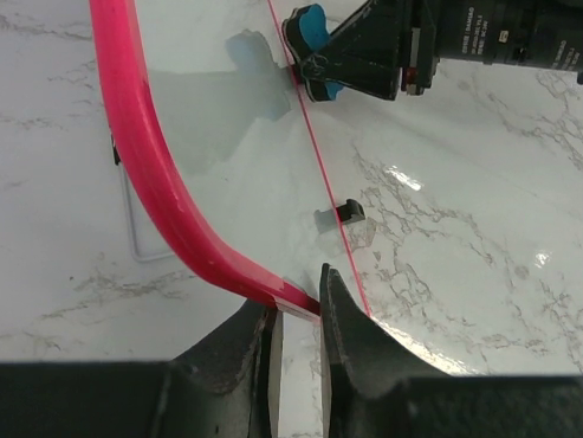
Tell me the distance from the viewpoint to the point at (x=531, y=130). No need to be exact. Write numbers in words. forty-five centimetres
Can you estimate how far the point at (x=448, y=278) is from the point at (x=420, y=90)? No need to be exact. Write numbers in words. fifteen centimetres
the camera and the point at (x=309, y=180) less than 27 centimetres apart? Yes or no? no
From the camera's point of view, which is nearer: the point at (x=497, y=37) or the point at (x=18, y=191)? the point at (x=497, y=37)
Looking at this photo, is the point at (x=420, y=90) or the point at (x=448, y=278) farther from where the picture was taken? the point at (x=448, y=278)
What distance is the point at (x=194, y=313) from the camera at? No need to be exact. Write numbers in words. thirty-four centimetres
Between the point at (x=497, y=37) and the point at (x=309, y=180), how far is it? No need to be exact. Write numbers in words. eighteen centimetres
